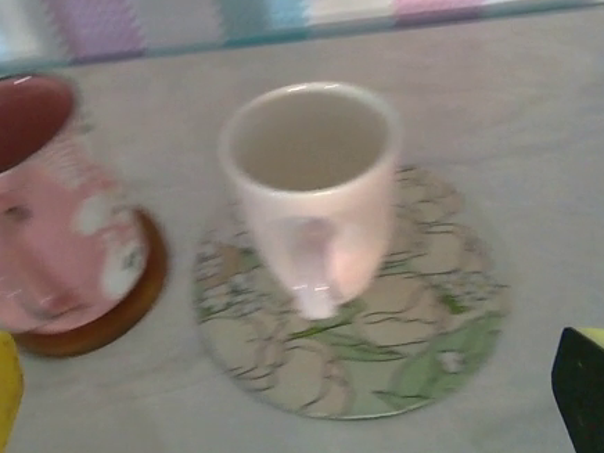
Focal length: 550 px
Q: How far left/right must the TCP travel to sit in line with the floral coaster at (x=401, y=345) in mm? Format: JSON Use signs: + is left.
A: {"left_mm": -60}
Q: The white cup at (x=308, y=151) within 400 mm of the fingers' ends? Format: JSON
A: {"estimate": true}
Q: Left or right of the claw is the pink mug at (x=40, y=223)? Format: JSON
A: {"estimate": "left"}
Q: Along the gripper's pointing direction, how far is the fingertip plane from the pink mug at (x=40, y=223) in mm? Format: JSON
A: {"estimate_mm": 137}
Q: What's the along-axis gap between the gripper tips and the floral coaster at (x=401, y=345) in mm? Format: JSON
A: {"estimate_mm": 136}
